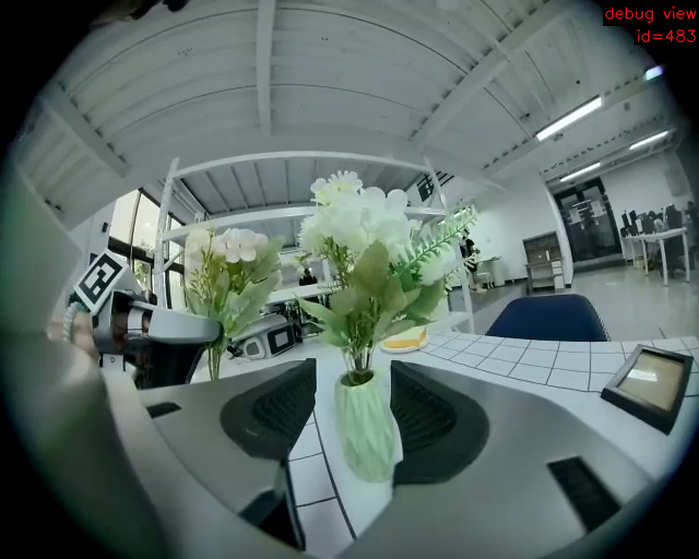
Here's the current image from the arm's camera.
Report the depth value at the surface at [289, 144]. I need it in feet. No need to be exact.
The surface at [289, 144] sits about 5 ft away.

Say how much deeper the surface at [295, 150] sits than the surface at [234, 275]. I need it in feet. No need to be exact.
I'd say 4 ft.

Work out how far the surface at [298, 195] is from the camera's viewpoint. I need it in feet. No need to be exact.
It's about 4 ft away.

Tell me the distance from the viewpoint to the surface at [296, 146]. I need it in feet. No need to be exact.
5 ft or so.

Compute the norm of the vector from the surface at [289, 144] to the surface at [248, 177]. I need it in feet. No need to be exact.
3 ft or so.

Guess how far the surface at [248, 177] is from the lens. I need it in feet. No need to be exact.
It's 3 ft away.

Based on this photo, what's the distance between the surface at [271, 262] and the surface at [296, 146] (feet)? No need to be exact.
7 ft or so.

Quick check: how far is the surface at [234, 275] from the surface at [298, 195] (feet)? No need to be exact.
About 5 ft apart.

